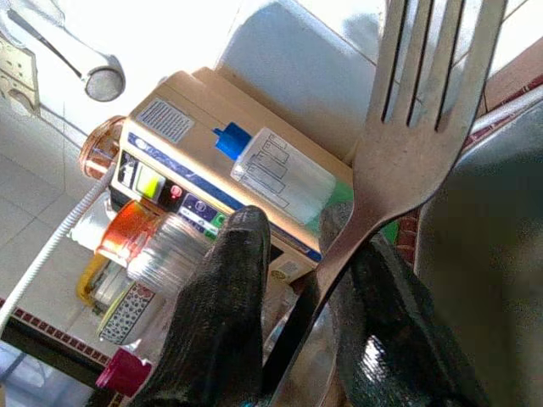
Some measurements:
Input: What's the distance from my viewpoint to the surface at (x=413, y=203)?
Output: It's roughly 7.0 centimetres from the lens.
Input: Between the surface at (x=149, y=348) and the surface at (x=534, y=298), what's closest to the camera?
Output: It's the surface at (x=534, y=298).
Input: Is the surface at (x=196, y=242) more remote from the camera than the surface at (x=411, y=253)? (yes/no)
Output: yes
